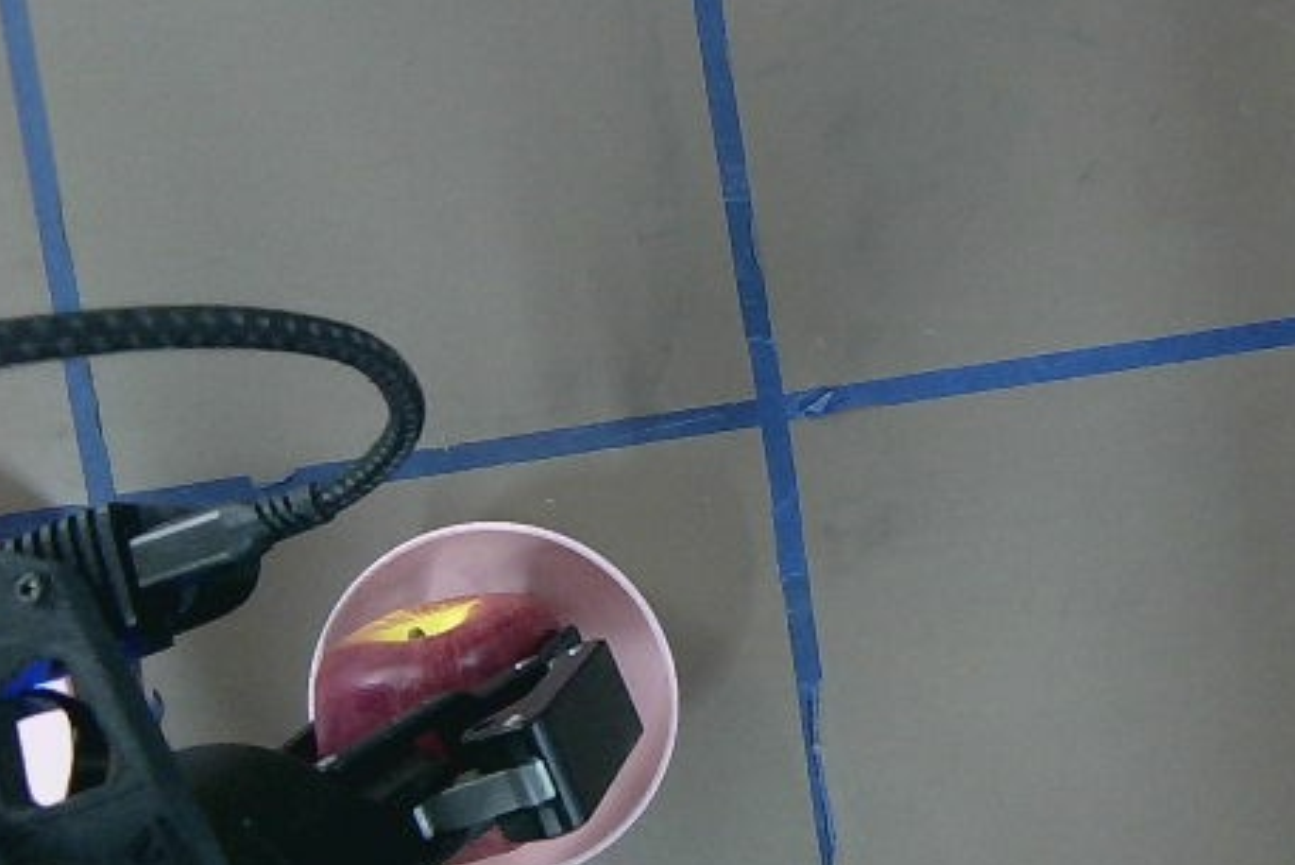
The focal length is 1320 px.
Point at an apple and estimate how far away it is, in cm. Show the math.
Pixel: (446, 656)
Endpoints: (316, 705), (538, 599)
Apparent span = √((538 - 316)² + (705 - 599)²) = 246 px
Actual span ≈ 7.8 cm
Distance from the camera = focal length × actual span / apparent span = 1320 × 7.8 / 246 = 41.9 cm
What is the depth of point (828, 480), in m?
0.471
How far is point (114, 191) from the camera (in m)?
0.460
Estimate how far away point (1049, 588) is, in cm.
47.4
